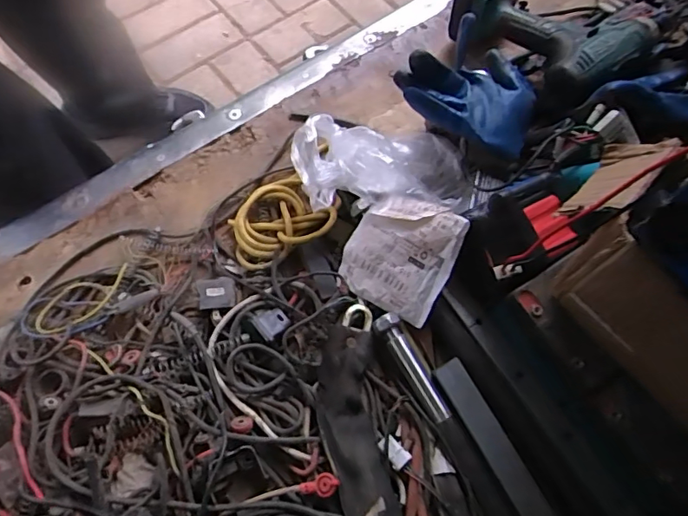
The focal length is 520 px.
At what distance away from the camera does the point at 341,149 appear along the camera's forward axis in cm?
51.8

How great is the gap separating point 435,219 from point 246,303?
0.638ft

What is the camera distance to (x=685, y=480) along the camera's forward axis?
38.1 cm

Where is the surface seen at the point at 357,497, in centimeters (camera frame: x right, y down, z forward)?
(1.0, 19.0, 40.7)

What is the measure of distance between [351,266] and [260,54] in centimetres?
68.0

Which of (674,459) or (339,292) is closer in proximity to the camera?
(674,459)

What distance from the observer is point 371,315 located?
0.48m

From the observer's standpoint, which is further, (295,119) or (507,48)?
(507,48)

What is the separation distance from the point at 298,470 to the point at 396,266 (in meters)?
0.20

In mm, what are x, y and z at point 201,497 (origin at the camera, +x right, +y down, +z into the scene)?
(-113, 191, 410)

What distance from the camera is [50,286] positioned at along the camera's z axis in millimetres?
512

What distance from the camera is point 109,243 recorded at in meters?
0.53

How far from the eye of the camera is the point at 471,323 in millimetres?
477

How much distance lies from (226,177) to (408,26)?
312 mm

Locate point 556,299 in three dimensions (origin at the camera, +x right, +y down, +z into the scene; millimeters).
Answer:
(175, 34, 423)

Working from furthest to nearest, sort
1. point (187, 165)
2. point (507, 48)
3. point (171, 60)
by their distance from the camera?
point (171, 60)
point (507, 48)
point (187, 165)

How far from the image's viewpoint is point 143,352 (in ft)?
1.57

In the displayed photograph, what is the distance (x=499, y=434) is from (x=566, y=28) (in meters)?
0.46

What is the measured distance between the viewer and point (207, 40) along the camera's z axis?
1034 mm

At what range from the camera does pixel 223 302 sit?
0.49m

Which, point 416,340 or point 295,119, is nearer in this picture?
point 416,340

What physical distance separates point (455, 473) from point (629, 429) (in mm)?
140

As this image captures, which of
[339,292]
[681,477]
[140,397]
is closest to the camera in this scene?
[681,477]
